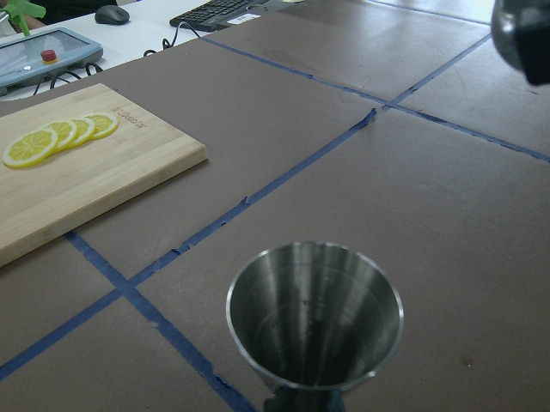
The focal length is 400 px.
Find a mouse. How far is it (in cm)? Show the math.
Position in the image: (107, 15)
Edge pixels: (95, 15), (129, 15)
Span in the image = 129 - 95 = 34 px
Actual span ~ 9.4 cm
Distance = focal length * actual span / span in the image = 400 * 9.4 / 34 = 110.6 cm
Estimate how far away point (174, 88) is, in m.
0.574
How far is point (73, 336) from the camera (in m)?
0.279
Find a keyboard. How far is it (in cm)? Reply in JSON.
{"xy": [210, 16], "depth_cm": 109.6}
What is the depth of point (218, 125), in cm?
49.2
